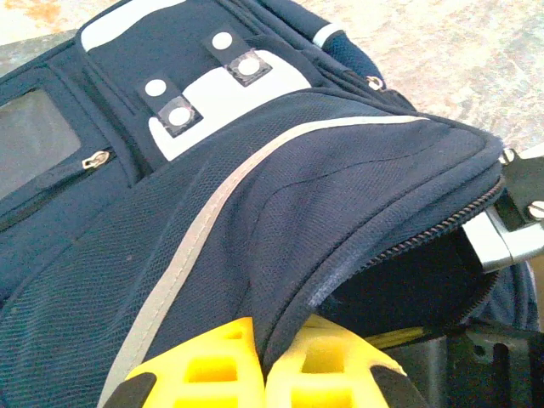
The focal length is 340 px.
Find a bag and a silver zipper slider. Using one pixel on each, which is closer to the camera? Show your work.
Bag: pixel (299, 193), depth ≈ 9.9 cm
Silver zipper slider: pixel (100, 156), depth ≈ 21.7 cm
Depths: 9.9 < 21.7
Closer to the camera: bag
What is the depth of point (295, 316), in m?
0.07
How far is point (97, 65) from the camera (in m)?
0.25
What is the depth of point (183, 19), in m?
0.26
